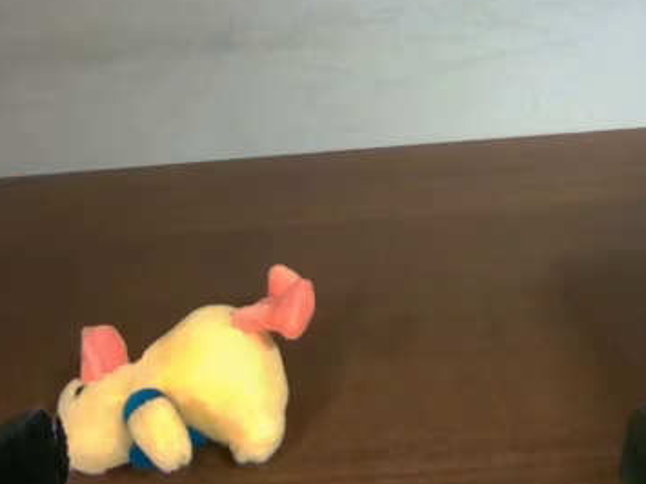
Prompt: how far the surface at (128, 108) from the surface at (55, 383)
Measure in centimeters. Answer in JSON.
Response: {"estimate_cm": 33.5}

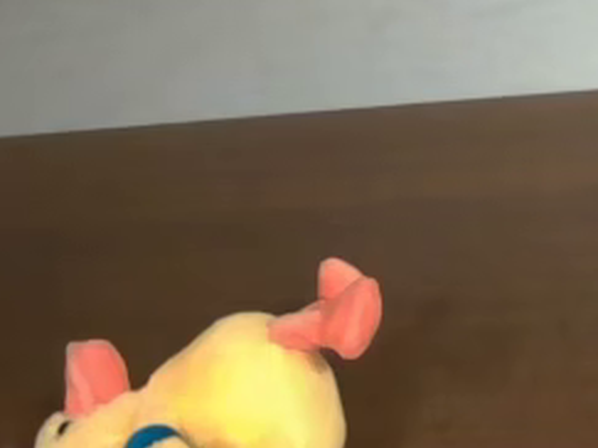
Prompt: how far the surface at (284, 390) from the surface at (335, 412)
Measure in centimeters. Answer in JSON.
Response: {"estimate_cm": 2.7}

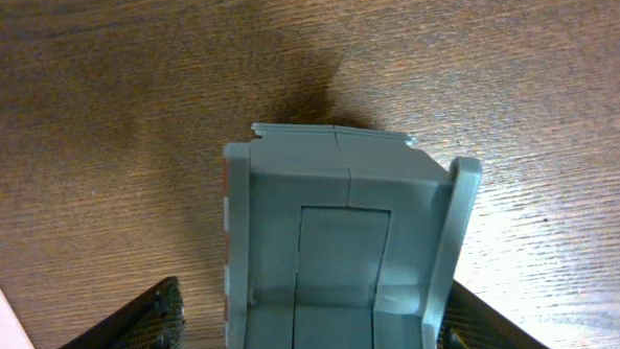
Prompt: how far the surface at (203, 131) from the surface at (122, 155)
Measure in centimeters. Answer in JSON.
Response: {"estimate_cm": 3.2}

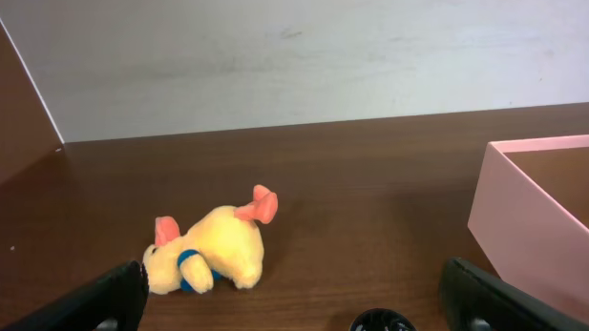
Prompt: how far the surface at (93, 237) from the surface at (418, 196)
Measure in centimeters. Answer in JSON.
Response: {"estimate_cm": 41.2}

